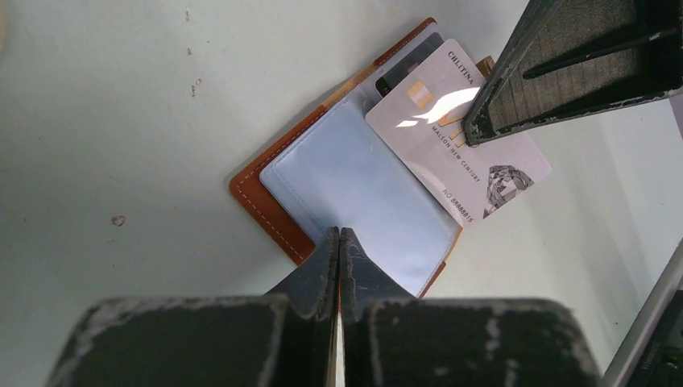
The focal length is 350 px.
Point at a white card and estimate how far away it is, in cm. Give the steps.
Position in the image: (473, 177)
Edge pixels: (407, 76), (513, 197)
Size in the image = √((513 − 407)² + (197 − 76)²) = 161 px
True size ≈ 8.4 cm
Distance from the camera = focal length × true size / size in the image = 350 × 8.4 / 161 = 18.3 cm
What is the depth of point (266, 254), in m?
0.145
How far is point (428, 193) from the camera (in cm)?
18.1
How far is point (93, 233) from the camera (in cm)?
11.7
